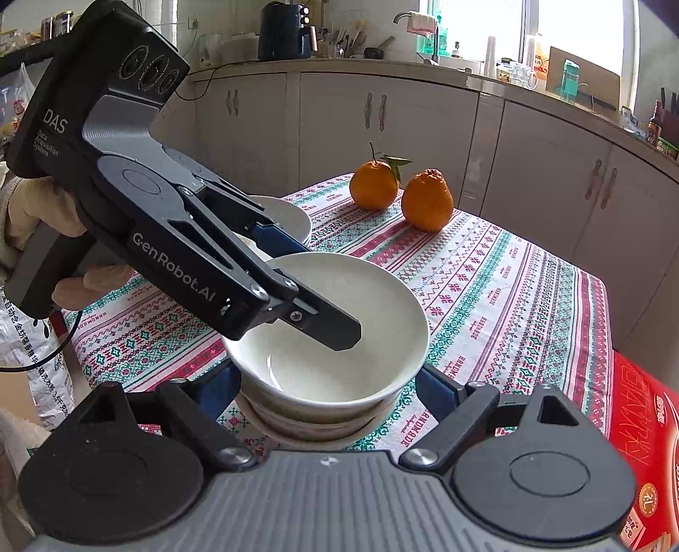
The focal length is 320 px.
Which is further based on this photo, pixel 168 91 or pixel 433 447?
pixel 168 91

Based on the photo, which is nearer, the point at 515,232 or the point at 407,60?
the point at 515,232

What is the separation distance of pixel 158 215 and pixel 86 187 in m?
0.032

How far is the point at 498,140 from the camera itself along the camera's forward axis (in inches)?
32.41

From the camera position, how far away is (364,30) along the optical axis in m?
1.217

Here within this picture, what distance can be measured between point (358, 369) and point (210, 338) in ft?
0.548

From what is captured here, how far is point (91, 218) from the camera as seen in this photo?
3.17 inches

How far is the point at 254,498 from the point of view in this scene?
44 mm

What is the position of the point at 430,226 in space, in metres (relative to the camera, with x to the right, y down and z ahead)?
(0.149, -0.096, 0.446)

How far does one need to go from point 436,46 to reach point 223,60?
1.130 meters

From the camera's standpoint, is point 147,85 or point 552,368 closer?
point 147,85

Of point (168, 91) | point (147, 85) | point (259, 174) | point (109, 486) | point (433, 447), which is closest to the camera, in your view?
point (109, 486)

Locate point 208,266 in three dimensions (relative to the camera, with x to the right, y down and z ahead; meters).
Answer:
(-0.035, -0.008, 0.088)

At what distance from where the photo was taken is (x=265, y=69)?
3.813 feet

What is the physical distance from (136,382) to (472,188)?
1.082 m

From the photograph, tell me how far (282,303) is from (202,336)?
0.199 m

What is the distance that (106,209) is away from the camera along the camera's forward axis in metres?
0.080

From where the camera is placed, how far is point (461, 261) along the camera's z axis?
0.406 meters

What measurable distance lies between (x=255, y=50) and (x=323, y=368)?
168.7 centimetres

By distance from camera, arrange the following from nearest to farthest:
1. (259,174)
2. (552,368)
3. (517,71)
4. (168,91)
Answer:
(168,91) < (552,368) < (517,71) < (259,174)

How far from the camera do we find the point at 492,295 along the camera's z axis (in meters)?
0.352

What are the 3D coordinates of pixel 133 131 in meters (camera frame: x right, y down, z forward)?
(-0.101, -0.082, 0.124)

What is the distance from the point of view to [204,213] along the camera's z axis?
11.3 cm
